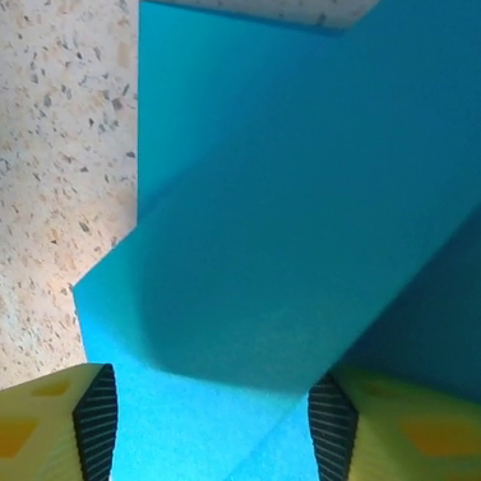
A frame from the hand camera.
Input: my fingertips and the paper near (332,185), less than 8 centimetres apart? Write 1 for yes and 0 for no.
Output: 1
